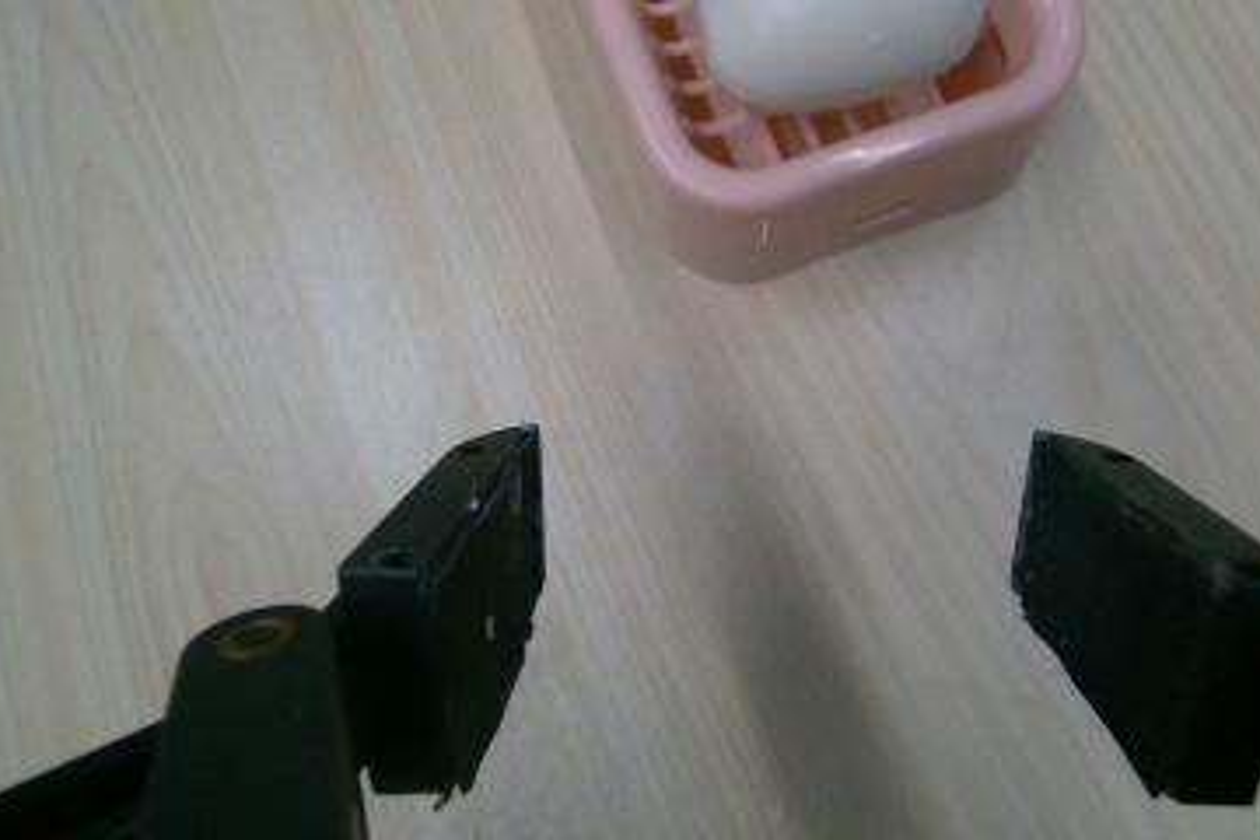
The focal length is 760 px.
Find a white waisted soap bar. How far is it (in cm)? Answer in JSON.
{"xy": [803, 54], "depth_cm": 13.0}
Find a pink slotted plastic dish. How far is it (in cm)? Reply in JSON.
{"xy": [782, 187], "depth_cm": 13.5}
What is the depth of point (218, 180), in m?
0.17
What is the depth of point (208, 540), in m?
0.16
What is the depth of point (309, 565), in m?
0.16
